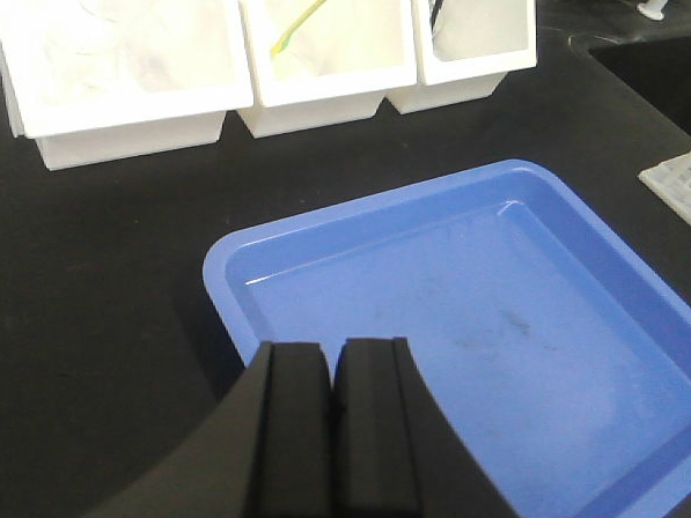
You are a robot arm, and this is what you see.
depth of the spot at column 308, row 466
I'd say 7.9cm.
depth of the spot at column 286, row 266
I'd say 39.9cm.
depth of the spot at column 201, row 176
I'd say 44.0cm.
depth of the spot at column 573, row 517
I'd say 34.3cm.
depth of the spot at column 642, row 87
I'd say 94.0cm.
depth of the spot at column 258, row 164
I'd say 46.5cm.
